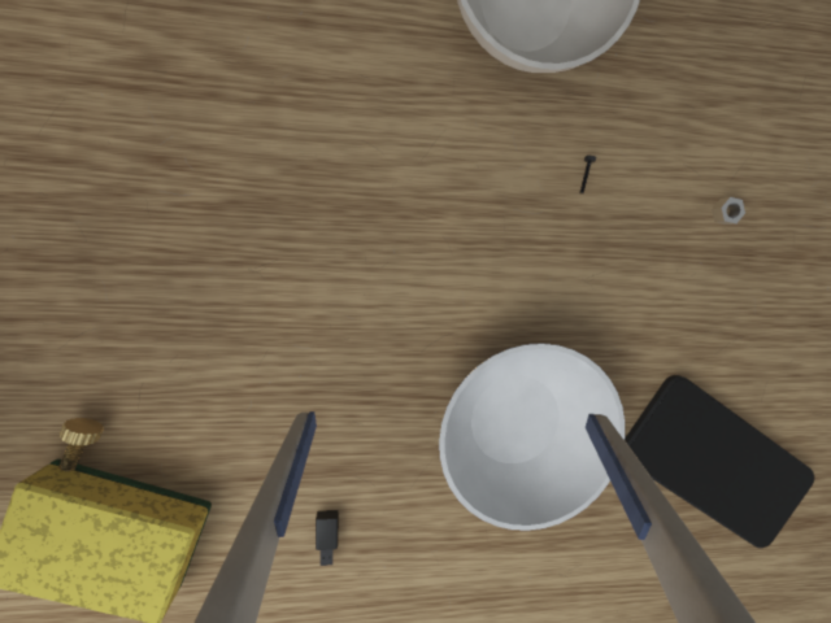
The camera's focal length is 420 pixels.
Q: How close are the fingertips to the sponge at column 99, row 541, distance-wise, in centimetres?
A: 23.6 centimetres
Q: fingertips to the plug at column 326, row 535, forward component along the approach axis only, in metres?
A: 0.076 metres
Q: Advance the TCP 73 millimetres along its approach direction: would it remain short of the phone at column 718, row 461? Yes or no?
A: yes
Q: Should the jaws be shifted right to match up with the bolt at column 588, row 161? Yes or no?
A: yes
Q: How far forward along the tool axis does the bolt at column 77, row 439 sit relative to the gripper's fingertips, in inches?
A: 3.2 inches
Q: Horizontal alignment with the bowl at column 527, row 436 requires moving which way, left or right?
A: right
